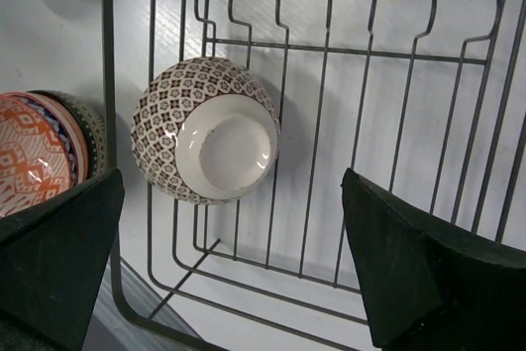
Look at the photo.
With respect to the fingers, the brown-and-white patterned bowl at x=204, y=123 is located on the left.
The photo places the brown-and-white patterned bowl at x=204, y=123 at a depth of 23.9 centimeters.
